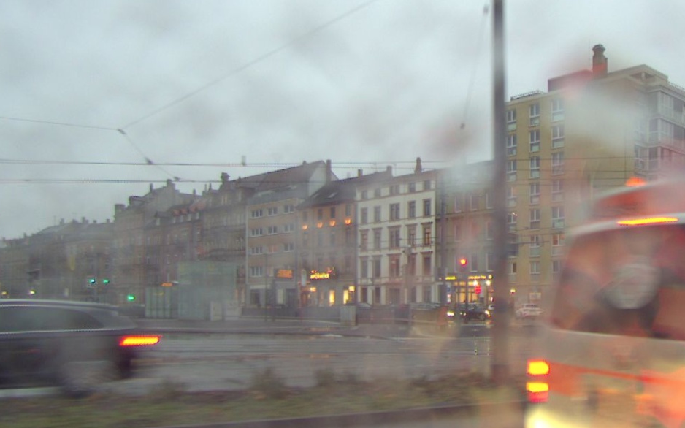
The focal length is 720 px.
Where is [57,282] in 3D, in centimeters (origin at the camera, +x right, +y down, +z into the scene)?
(-2093, 495, 5455)

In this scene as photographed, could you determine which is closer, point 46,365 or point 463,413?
point 463,413

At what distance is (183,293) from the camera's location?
54325 millimetres

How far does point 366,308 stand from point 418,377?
40180mm

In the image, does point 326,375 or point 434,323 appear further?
point 434,323

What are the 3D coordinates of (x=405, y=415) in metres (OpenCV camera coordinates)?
(0.74, 2.26, 8.19)

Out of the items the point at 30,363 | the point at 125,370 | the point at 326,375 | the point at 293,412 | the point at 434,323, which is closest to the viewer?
the point at 293,412

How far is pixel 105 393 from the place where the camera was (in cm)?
991

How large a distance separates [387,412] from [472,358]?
4782mm

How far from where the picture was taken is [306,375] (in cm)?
1164

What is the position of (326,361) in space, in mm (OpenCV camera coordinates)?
(-264, 2300, 11500)

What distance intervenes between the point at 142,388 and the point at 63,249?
4258 cm

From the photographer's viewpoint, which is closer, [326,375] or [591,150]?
[326,375]

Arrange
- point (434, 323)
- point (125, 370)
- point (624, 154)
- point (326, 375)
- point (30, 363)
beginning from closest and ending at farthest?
point (326, 375) < point (30, 363) < point (125, 370) < point (434, 323) < point (624, 154)

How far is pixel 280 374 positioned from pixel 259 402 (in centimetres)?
211

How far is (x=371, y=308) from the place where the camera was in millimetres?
51111

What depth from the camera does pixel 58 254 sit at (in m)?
54.7

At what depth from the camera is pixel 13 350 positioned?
10.6 meters

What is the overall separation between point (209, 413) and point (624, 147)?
68.6 meters

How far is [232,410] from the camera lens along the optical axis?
26.0ft

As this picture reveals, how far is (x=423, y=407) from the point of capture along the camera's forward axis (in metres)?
8.31

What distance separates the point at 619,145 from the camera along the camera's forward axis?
227 ft

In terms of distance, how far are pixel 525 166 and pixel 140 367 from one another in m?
70.2
